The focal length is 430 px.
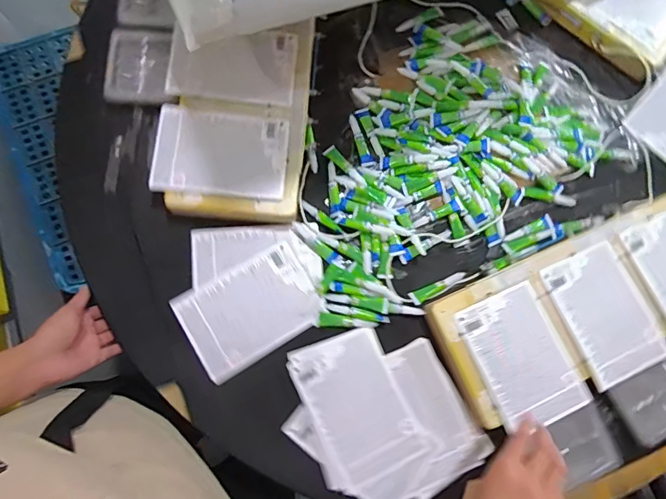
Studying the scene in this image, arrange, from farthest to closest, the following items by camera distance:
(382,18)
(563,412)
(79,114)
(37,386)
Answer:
(382,18)
(79,114)
(563,412)
(37,386)

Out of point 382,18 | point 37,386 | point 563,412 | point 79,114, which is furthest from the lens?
point 382,18

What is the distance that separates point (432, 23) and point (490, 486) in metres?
0.642

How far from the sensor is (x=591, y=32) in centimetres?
68.3

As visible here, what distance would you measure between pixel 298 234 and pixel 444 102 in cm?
29.1

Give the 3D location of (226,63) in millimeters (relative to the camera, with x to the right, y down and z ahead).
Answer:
(-147, -257, 592)

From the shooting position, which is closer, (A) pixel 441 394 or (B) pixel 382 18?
(A) pixel 441 394

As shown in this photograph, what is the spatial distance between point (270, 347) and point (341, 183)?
0.800 feet

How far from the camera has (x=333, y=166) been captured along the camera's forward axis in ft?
1.986

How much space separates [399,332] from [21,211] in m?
0.807

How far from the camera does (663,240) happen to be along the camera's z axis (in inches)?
23.76

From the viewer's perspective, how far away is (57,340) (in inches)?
18.81

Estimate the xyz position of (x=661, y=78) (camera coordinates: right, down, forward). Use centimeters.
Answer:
(51.5, -26.7, 66.9)

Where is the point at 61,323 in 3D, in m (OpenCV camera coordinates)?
(-0.312, 0.085, 0.490)

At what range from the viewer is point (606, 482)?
22.49 inches

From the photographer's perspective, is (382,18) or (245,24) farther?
(382,18)

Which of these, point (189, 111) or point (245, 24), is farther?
point (189, 111)

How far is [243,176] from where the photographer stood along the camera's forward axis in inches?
21.68

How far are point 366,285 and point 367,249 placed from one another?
4.9 cm

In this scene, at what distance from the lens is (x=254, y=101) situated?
58.2cm

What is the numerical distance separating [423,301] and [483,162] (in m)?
0.223

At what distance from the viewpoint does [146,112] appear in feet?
1.944

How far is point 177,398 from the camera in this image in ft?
1.773
